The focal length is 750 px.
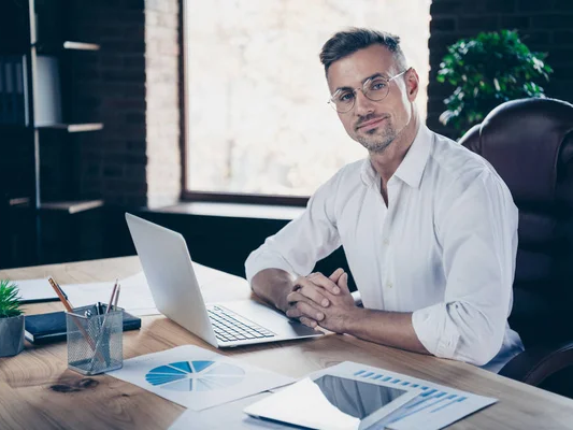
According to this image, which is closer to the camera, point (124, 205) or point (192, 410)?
point (192, 410)

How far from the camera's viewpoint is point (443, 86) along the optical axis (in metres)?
3.55

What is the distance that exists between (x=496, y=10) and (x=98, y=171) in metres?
2.25

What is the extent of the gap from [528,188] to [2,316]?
53.7 inches

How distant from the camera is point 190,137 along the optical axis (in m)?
4.26

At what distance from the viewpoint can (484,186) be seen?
1755mm

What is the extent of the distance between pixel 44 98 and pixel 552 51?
98.5 inches

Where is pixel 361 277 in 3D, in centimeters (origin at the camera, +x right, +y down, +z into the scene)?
(21, 17, 205)

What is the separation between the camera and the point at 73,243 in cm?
405

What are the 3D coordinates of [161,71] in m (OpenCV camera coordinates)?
(-0.69, -0.79, 4.11)

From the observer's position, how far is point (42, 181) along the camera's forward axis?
421cm

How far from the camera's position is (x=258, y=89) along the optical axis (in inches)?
164

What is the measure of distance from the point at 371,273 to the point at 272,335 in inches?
18.2

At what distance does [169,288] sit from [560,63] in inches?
92.7

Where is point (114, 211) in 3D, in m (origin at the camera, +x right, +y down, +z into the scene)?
(-0.94, -0.02, 4.07)

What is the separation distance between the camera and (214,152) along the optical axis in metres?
4.25

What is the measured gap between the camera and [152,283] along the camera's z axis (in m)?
1.80

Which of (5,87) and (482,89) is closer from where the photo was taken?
(482,89)

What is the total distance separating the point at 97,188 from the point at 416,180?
8.75 feet

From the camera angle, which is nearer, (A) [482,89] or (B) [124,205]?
(A) [482,89]

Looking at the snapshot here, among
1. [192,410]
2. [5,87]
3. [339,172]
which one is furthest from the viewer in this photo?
[5,87]

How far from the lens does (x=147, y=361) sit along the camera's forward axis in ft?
4.86

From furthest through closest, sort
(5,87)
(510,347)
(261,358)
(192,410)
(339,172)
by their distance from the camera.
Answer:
(5,87) → (339,172) → (510,347) → (261,358) → (192,410)
